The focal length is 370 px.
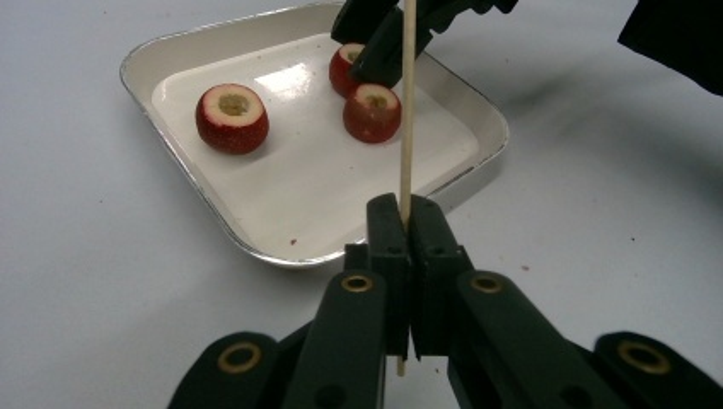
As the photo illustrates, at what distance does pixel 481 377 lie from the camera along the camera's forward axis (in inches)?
2.56

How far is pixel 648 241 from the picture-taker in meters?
0.182

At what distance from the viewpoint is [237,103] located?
0.546ft

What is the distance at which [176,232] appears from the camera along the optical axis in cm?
14.5

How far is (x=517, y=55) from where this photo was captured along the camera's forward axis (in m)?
0.273

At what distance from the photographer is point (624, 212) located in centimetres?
19.2

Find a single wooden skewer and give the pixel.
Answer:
(408, 103)

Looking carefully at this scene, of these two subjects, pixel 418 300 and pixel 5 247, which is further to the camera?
pixel 5 247

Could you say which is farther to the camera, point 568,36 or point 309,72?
point 568,36

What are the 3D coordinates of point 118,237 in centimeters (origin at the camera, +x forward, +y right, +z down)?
(14.0, -9.2, 1.3)

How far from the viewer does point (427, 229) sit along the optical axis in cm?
8.4

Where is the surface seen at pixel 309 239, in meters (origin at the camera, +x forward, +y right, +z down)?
(0.150, -0.021, 0.014)

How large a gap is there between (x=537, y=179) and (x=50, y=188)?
22.4cm

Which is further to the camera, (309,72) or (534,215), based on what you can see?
(309,72)

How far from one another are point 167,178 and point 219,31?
3.66 inches

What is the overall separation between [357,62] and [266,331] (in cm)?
13.0

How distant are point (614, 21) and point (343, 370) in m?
0.423

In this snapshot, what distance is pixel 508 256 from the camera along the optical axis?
16.4 cm
